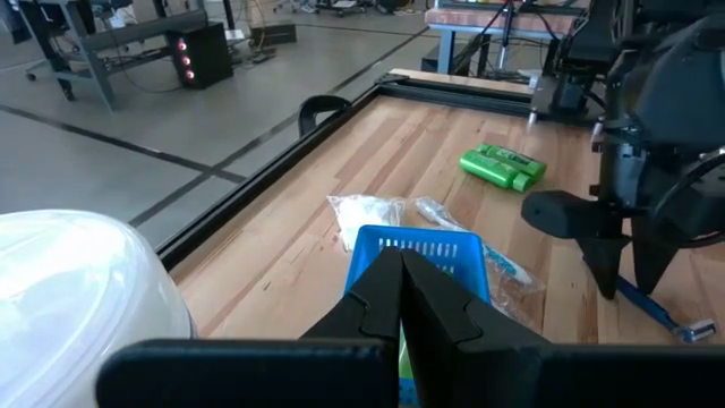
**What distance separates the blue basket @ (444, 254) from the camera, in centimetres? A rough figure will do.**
Roughly 35 cm from the viewpoint.

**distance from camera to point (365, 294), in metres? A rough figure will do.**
About 0.07 m from the camera.

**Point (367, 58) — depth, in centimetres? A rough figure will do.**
That's 429 cm.

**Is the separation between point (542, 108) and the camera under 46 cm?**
No.

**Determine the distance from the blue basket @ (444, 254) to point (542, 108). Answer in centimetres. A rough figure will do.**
It's about 46 cm.

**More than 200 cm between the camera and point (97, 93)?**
Yes.

